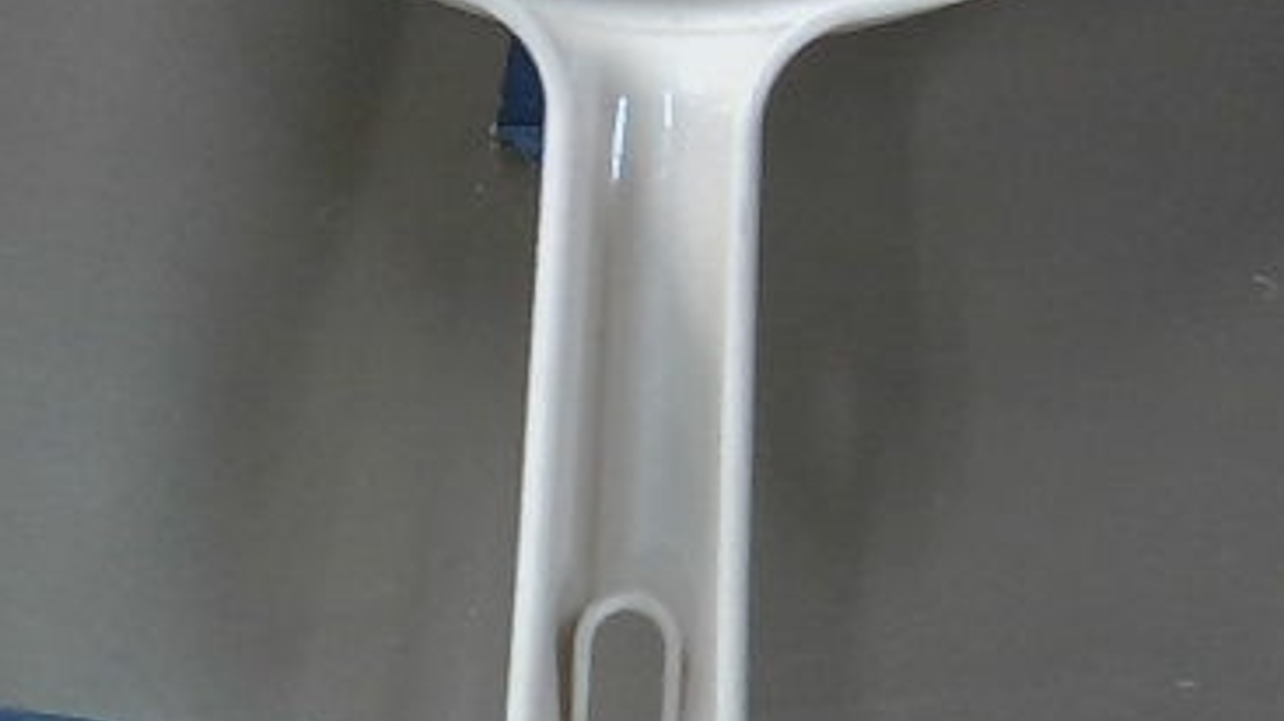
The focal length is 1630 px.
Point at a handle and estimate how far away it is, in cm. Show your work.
Pixel: (645, 264)
Edge pixels: (521, 501), (745, 510)
Size in pixels = √((745 - 521)² + (510 - 501)²) = 224 px
True size ≈ 3.2 cm
Depth = focal length × true size / size in pixels = 1630 × 3.2 / 224 = 23.3 cm
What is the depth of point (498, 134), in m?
0.277
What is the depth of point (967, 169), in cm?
27.5
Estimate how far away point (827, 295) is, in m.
0.276
